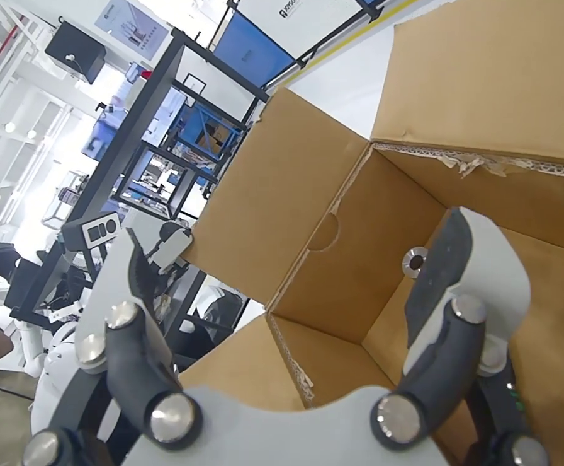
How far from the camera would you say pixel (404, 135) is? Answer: Close to 0.265 m.
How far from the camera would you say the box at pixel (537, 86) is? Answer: Close to 0.168 m.
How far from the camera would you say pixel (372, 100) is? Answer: Close to 1.900 m.
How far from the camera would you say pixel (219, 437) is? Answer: Close to 0.070 m.
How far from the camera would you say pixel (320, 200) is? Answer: Close to 0.361 m.
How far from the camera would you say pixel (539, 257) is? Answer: Close to 0.288 m.
